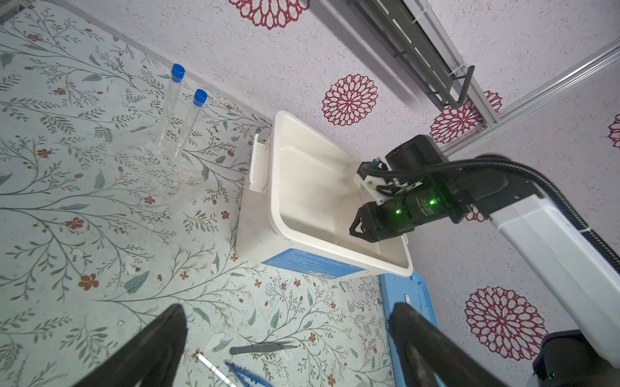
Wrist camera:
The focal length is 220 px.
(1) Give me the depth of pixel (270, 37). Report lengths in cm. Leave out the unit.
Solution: 52.4
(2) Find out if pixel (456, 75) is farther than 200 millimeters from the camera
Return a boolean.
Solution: true
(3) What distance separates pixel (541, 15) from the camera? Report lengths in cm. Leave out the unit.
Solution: 51.5
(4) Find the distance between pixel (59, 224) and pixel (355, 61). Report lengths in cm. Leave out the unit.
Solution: 66.6
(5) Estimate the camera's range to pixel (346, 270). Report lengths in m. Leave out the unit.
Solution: 0.423
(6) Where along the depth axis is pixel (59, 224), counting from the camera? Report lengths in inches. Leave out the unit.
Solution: 10.9
